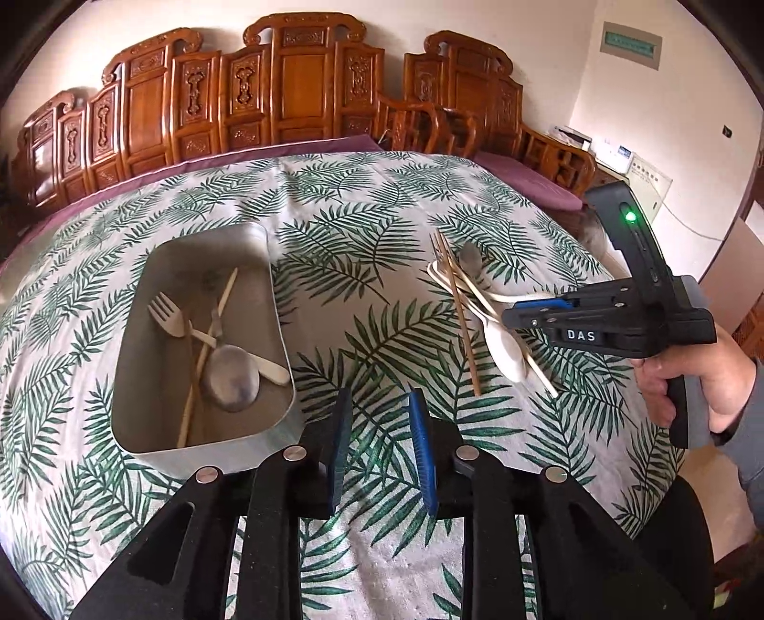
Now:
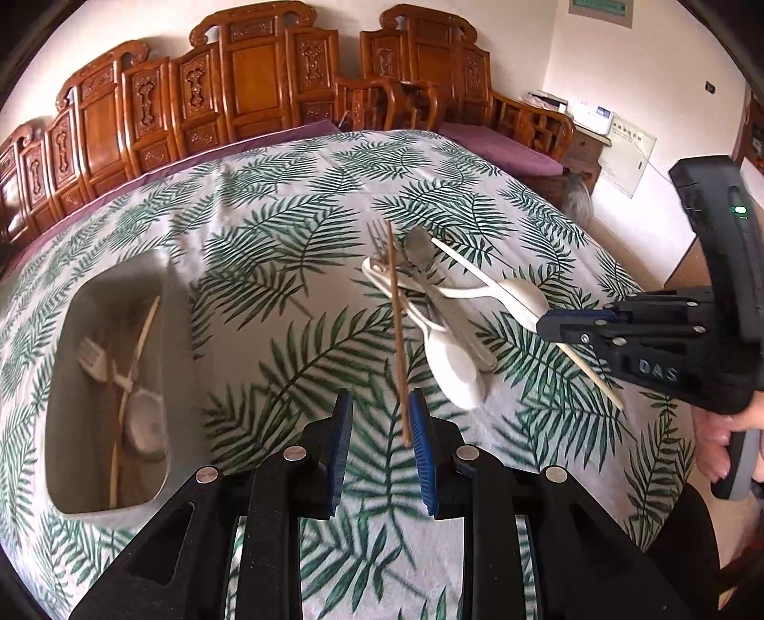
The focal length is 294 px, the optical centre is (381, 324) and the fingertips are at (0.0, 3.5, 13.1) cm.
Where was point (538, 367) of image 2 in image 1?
[561, 361]
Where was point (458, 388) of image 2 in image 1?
[509, 366]
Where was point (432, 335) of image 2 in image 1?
[490, 324]
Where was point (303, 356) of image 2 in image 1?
[383, 331]
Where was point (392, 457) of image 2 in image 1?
[458, 413]
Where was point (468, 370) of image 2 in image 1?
[516, 352]
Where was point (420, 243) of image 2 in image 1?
[471, 257]
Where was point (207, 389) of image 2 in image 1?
[296, 350]
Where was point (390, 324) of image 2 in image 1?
[451, 315]
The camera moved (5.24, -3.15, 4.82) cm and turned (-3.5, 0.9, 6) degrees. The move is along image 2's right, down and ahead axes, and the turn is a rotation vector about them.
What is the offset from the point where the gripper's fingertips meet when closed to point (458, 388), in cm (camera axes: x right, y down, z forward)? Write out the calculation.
Match in image 1: (509, 366)
Lens distortion: small
Corrected for the turn = (509, 366) rotated by (3.5, -0.9, -6) degrees = (506, 334)
Shift in y = 334 - 388 = -54 px
Pixels from centre = 334 - 324 = 10 px
Depth = (focal length * move down - pixels from centre * move ahead) / shift = (294 * (-3.15) - 10 * 4.82) / (-54) = (-926.1 - 48.2) / (-54) = -974.3 / (-54) = 18.0 cm
Right of the camera ~ 4.9 cm
Down from the camera ~ 4.1 cm
From the fingertips = (right, down, depth) - fingertips = (4.9, 4.1, 18.0) - (0.0, 3.5, 13.1) = (4.9, 0.6, 4.9) cm
Between the fingers? no
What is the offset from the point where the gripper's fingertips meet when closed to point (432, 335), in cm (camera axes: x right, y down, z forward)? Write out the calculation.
Match in image 1: (490, 324)
Lens distortion: too large to triangulate
Depth by eye ~ 19.8 cm
Right of the camera = (x - centre x) * depth / focal length = (432 - 381) * 19.8 / 294 = 3.4 cm
Down from the camera = (y - centre y) * depth / focal length = (335 - 324) * 19.8 / 294 = 0.7 cm
From the fingertips = (right, down, depth) - fingertips = (3.4, 0.7, 19.8) - (0.0, 3.5, 13.1) = (3.4, -2.8, 6.7) cm
Between the fingers? no
